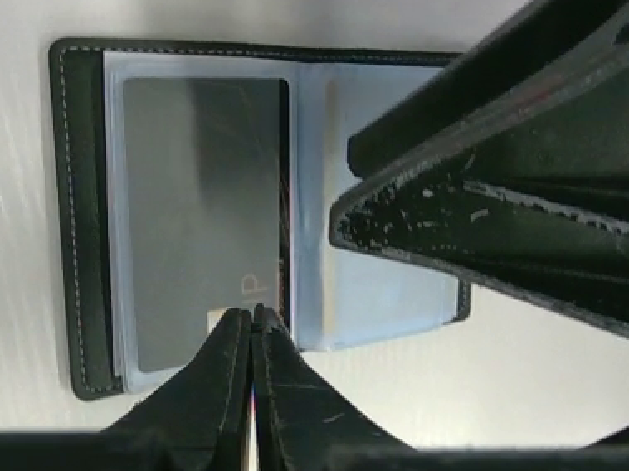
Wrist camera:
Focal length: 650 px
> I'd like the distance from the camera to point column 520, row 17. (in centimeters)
Approximately 17.3 cm
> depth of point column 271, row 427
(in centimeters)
Approximately 8.1 cm
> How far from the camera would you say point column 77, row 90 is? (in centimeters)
Approximately 17.0 cm
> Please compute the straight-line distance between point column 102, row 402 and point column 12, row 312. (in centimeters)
Approximately 4.0 cm
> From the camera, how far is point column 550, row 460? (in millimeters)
Approximately 34 mm
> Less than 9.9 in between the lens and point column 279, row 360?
Yep
